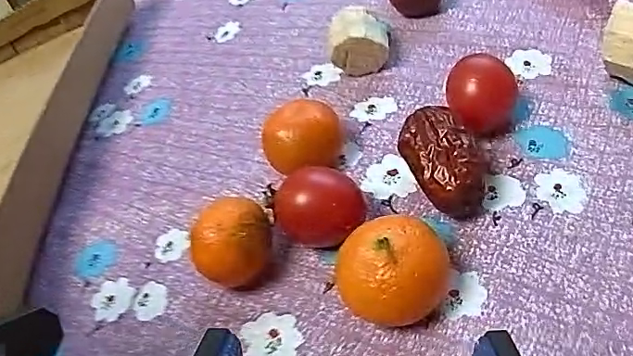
The orange at (393, 270) has a width of 3.6 cm.
The wrinkled red date at (444, 157) is roughly 2.5 cm across.
The camera's distance to the orange at (393, 270) comes out to 16.8 cm.
The depth of the wrinkled red date at (444, 157) is 19.7 cm.
